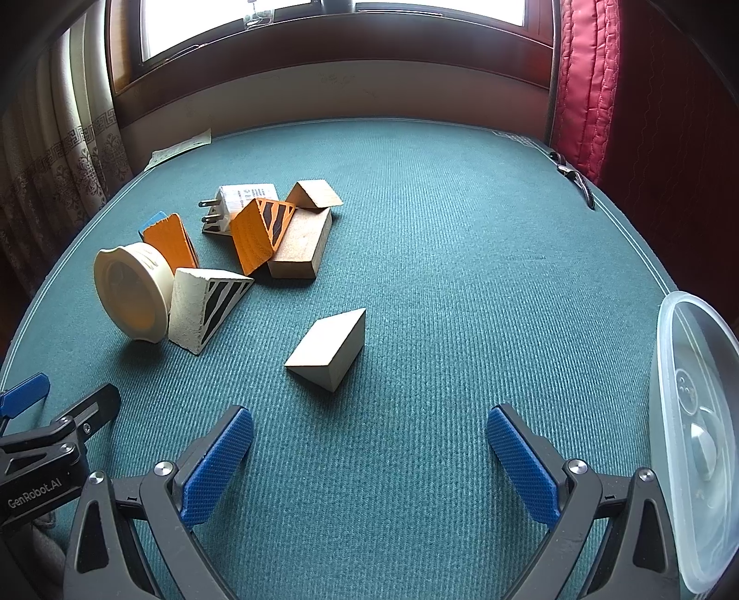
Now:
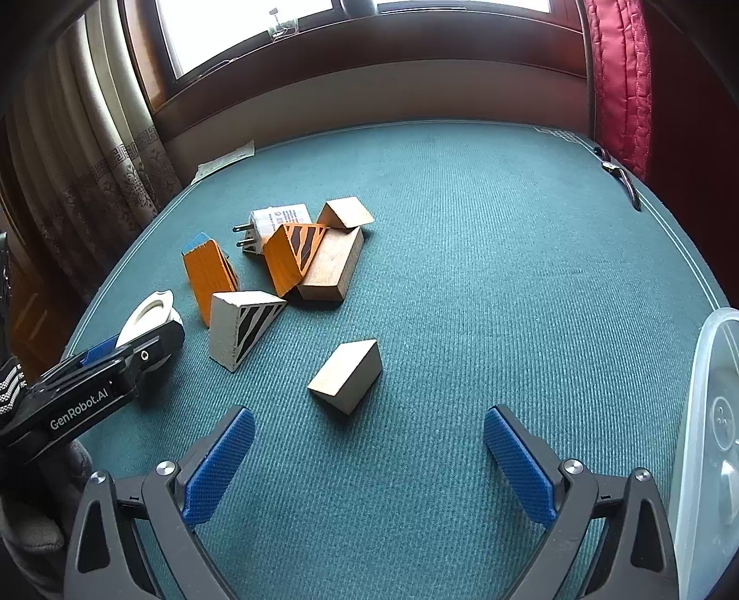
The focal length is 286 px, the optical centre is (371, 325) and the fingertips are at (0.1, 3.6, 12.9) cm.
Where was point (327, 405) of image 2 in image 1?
[308, 383]
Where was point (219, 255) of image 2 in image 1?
[182, 230]
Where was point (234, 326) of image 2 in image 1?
[201, 302]
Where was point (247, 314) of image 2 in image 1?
[215, 289]
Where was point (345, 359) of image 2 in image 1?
[328, 332]
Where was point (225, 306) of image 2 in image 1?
[191, 280]
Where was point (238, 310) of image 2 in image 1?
[206, 284]
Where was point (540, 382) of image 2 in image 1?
[519, 353]
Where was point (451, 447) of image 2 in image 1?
[444, 418]
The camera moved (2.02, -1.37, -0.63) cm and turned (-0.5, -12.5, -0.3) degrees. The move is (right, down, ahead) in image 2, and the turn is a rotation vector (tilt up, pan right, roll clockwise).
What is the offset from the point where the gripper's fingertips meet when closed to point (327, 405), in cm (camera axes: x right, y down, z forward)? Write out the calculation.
In image 1: (308, 383)
Lens distortion: small
Without the rotation = (308, 383) rotated by (0.5, 12.5, 0.3) degrees = (371, 379)
Parallax in x = 371 - 327 = 44 px
Pixels from centre = 371 - 371 = 0 px
Depth = (focal length * move right - pixels from centre * move ahead) / parallax = (286 * 2.02 - 0 * (-0.63)) / 44 = (577.72 - 0) / 44 = 577.72 / 44 = 13.1 cm
Right of the camera ≈ -2.1 cm
Down from the camera ≈ 3.8 cm
Offset = (right, down, depth) - fingertips = (-2.1, 3.8, 13.1) - (0.1, 3.6, 12.9) = (-2.2, 0.2, 0.2) cm
Between the fingers? maybe
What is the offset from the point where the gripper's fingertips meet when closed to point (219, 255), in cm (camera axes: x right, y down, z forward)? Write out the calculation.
In image 1: (182, 230)
Lens distortion: too large to triangulate
Depth ≈ 17.9 cm
Right of the camera ≈ -10.9 cm
Down from the camera ≈ -5.0 cm
Offset = (right, down, depth) - fingertips = (-10.9, -5.0, 17.9) - (0.1, 3.6, 12.9) = (-11.0, -8.6, 5.0) cm
Between the fingers? no
